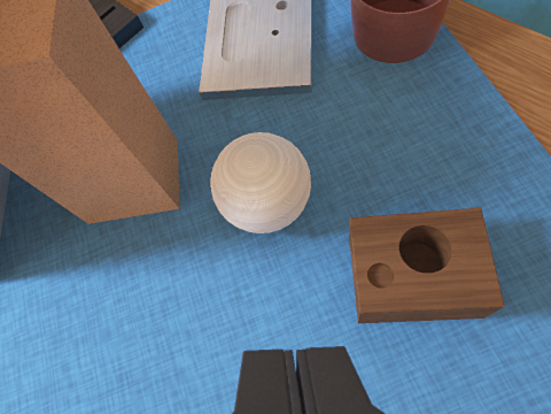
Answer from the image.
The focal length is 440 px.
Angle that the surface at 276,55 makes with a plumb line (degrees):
90
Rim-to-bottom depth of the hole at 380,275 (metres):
0.004
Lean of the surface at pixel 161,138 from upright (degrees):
0
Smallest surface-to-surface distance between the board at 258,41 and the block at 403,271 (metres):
0.127
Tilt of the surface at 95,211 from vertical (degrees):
0
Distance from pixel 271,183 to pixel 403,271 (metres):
0.091
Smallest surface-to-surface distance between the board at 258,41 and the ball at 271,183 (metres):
0.066
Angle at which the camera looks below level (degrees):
65
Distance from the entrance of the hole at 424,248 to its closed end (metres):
0.032
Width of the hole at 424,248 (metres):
0.029
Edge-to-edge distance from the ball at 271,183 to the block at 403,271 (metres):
0.030
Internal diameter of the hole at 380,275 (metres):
0.015
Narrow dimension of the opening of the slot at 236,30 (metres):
0.023
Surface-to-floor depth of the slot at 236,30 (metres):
0.004
